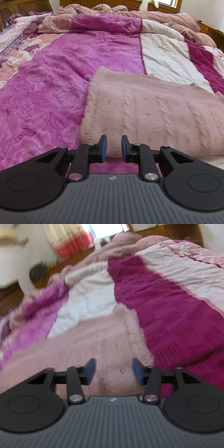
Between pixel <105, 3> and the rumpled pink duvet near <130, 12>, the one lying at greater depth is pixel <105, 3>.
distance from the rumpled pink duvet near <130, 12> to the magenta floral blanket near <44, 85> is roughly 0.981 m
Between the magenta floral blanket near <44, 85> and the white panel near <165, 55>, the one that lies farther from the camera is the white panel.
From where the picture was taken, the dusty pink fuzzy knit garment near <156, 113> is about 0.237 m away.
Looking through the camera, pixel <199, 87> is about 0.337 m away.
